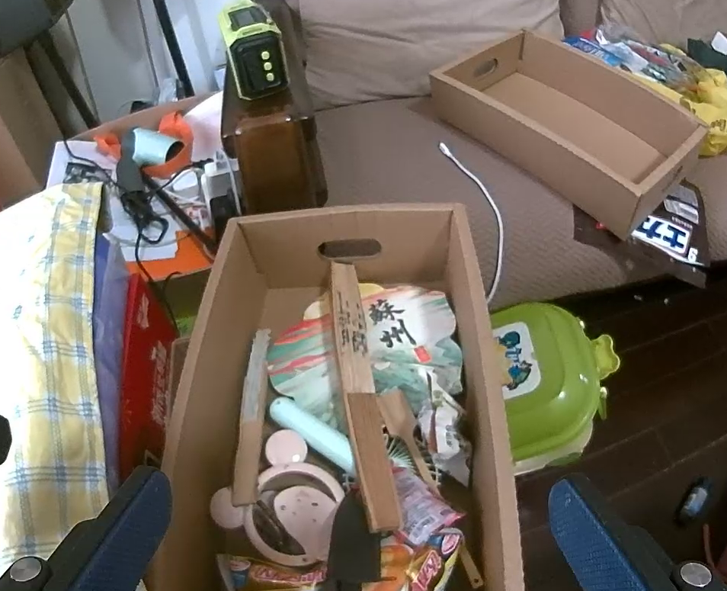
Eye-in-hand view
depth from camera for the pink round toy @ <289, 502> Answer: 13.4 inches
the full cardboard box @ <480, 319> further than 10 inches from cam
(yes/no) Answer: yes
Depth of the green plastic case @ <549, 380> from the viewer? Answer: 20.6 inches
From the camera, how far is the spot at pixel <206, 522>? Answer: 13.0 inches
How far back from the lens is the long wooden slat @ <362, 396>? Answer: 15.3 inches
